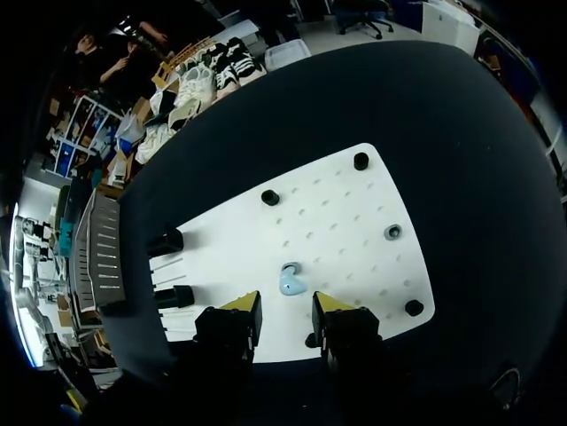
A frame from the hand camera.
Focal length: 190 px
depth at the spot at 300,249 - 15 centimetres
the earbud located at 290,280–the white board located at 337,223 distance - 6 centimetres
farther object (the spot at 323,97 | the earbud located at 290,280) - the spot at 323,97
